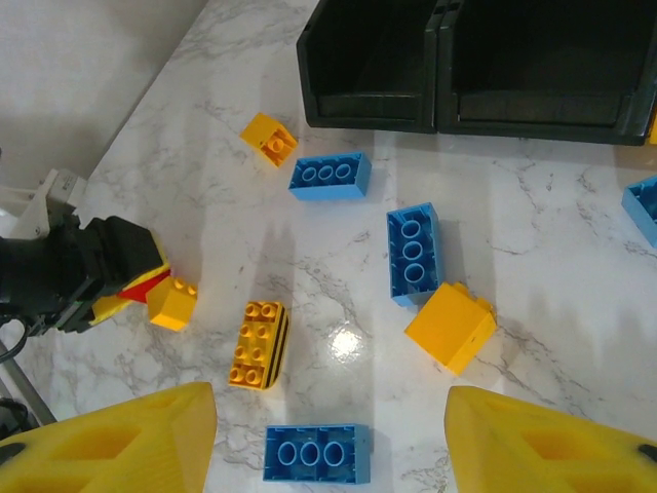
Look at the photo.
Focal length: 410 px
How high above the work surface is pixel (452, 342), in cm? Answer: 3.1cm
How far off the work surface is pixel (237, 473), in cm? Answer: 0.0cm
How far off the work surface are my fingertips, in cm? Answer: 16.7cm
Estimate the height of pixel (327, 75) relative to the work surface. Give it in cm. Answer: 4.5cm
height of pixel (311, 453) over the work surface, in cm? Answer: 1.9cm
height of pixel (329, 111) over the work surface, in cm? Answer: 3.6cm
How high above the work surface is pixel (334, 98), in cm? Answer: 4.4cm
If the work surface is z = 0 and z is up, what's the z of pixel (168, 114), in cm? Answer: 0.0cm
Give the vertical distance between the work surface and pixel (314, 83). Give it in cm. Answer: 5.4cm
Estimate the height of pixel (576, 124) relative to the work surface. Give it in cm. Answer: 3.3cm
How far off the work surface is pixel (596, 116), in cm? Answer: 3.7cm
